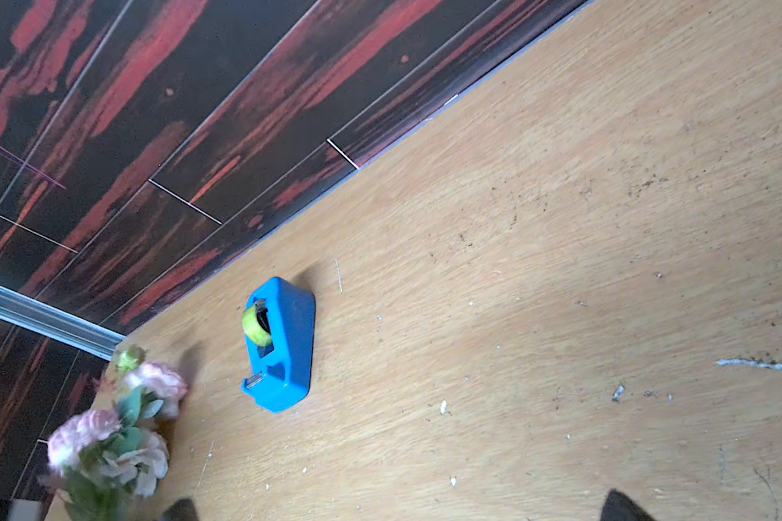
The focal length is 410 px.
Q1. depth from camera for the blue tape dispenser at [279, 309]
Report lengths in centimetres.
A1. 40

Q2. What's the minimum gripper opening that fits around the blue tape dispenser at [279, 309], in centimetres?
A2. 7

